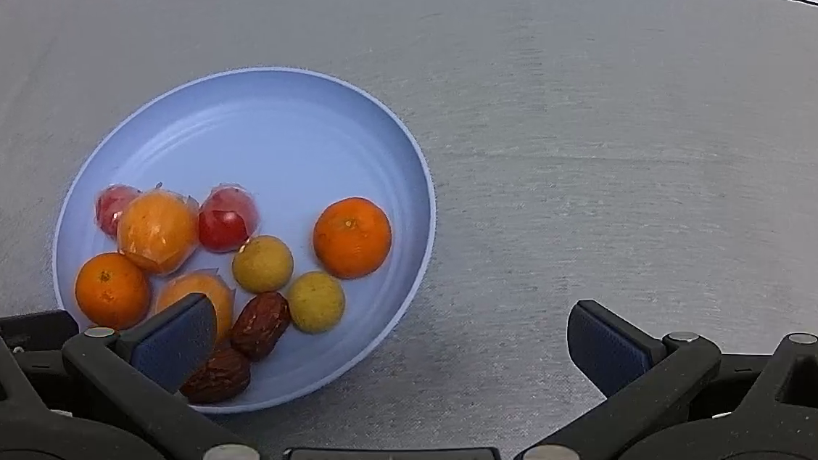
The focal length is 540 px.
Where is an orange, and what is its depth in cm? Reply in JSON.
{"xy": [351, 233], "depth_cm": 23.9}
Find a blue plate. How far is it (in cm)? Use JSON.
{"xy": [307, 141], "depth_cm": 29.8}
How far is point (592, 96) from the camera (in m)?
0.323
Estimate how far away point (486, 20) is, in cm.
36.9
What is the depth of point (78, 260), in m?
0.247
